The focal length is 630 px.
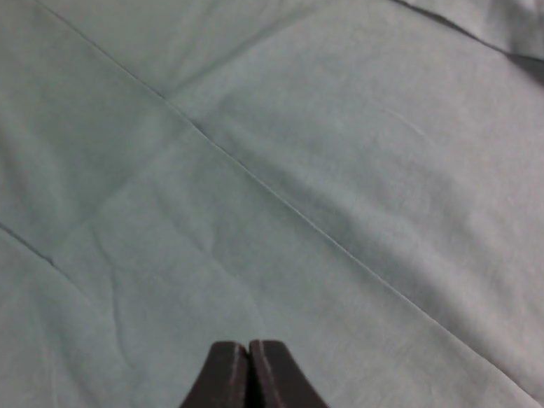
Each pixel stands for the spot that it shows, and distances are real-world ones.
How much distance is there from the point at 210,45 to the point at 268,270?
13.4cm

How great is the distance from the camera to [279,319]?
295mm

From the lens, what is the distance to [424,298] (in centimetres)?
30.6

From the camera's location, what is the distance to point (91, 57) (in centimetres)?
34.3

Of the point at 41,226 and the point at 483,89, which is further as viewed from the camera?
the point at 483,89

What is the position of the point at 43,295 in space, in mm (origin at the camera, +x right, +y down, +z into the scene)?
(-107, 43, 289)

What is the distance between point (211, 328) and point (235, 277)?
0.090 feet

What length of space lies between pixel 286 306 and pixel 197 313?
42 mm

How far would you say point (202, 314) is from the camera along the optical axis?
29.2 centimetres

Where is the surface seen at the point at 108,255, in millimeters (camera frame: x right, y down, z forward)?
(-78, 24, 299)

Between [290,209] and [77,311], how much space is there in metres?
0.114

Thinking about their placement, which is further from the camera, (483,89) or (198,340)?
(483,89)

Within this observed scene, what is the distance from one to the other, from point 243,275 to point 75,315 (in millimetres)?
80

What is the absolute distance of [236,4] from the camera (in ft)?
1.207

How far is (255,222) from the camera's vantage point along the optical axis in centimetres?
31.4

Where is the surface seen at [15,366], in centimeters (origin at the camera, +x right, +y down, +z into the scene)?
(-11.4, 7.3, 27.5)

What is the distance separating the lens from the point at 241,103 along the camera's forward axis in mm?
341

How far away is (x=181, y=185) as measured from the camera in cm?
31.8

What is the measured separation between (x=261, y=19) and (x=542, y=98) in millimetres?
160

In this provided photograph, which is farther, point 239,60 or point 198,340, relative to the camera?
point 239,60

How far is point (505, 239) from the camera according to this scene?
1.061ft
